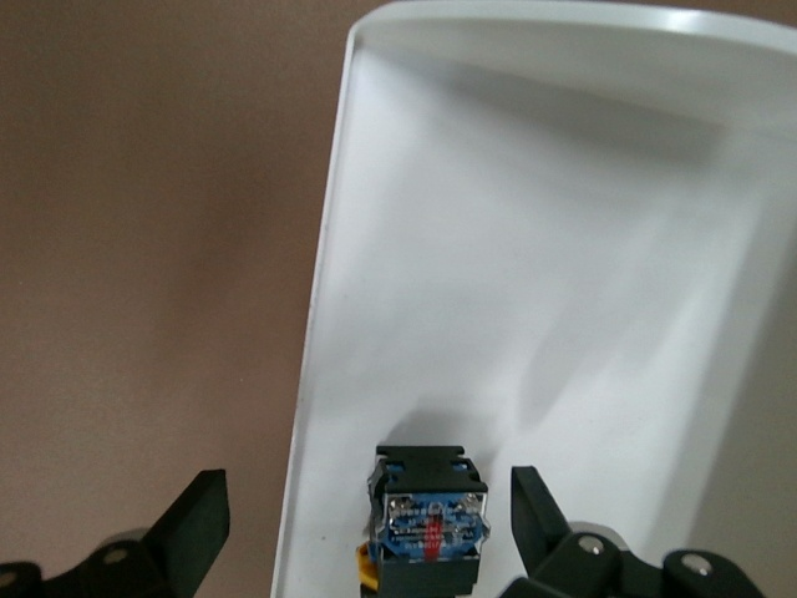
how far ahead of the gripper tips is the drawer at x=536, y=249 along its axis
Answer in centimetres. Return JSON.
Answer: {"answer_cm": 0.8}
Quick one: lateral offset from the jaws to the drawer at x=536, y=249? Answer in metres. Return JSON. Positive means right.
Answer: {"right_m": 0.056}
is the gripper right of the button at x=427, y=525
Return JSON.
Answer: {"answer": false}
